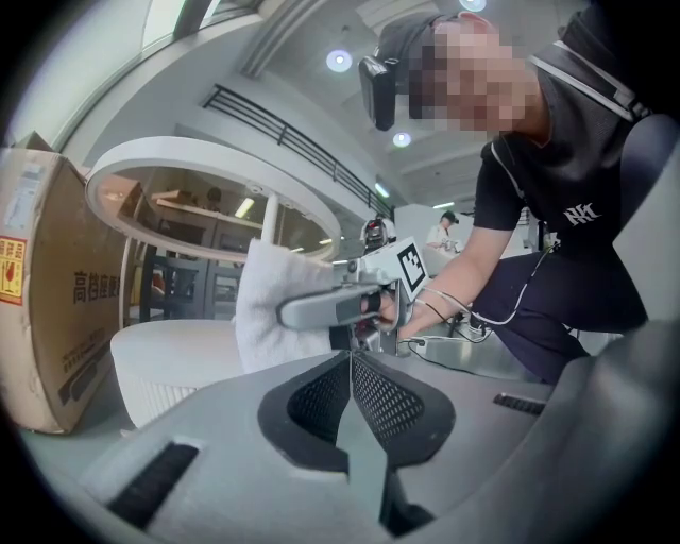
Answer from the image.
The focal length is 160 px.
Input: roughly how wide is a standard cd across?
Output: about 12 cm
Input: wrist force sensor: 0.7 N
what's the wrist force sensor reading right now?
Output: 0.7 N
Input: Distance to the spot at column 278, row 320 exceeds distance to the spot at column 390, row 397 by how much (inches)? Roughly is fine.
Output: approx. 3 in
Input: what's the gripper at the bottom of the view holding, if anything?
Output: it doesn't look like it's holding anything.
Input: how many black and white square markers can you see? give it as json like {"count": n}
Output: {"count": 1}
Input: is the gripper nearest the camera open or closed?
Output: it's closed, with the tips of its fingers together.
